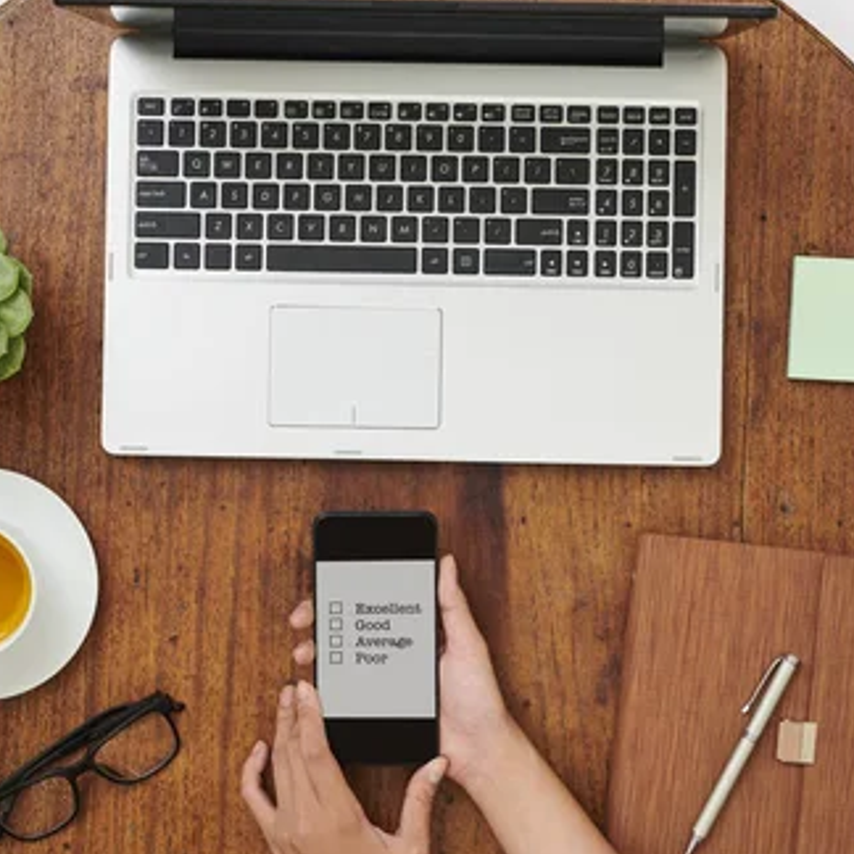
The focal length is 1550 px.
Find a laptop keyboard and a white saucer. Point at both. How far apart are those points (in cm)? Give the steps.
Laptop keyboard: at (415, 188), depth ~ 93.0 cm
White saucer: at (38, 541), depth ~ 92.8 cm
Offset in the image plane ~ 31.0 cm
Depth offset = 93.0 - 92.8 = 0.2 cm
Total distance = sqrt(offset in the image plane**2 + depth offset**2) = sqrt(31.0**2 + 0.2**2) = 31.0 cm
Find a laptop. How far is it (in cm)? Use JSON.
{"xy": [415, 227], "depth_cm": 92.9}
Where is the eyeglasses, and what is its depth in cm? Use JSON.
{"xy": [104, 755], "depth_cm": 92.8}
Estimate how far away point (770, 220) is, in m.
0.946
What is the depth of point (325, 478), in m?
0.941
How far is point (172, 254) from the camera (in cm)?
92.7
